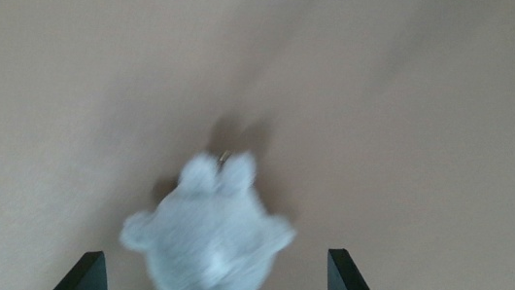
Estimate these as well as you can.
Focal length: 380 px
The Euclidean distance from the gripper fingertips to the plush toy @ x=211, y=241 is 0.053 meters.
